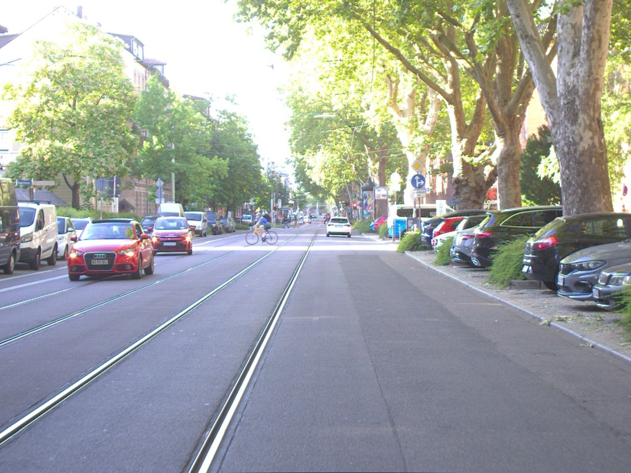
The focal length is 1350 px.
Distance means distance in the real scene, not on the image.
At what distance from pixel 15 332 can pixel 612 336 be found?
757 cm

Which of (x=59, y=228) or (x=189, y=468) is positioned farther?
(x=59, y=228)

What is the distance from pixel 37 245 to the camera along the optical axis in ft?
134

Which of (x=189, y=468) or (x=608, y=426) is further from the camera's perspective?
(x=608, y=426)

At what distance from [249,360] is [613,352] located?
4.24 m

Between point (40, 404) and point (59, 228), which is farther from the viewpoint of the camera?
point (59, 228)

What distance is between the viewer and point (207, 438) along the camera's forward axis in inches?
361

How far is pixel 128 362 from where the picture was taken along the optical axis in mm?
14103

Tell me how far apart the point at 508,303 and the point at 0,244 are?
16.5m

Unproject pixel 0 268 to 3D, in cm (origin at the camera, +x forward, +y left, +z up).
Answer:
(3560, 825, -82)

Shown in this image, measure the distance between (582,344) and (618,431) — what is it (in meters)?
6.92

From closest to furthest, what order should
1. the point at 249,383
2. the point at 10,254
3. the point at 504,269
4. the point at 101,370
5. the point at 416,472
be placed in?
the point at 416,472
the point at 249,383
the point at 101,370
the point at 504,269
the point at 10,254

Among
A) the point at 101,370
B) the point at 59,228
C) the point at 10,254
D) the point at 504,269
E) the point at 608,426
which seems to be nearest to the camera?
the point at 608,426

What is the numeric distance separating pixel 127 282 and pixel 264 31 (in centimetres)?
2376

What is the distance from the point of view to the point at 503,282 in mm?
29454

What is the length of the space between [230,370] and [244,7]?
33.5 m

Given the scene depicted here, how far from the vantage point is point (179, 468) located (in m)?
8.12

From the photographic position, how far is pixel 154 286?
28258 millimetres

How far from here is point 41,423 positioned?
10.1 metres

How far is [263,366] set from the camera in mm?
13792

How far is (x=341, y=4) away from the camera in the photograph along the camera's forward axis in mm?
47281

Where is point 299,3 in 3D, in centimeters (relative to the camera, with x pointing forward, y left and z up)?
(4153, 51, 713)

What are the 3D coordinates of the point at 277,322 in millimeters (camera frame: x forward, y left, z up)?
(19058, 530, -1201)
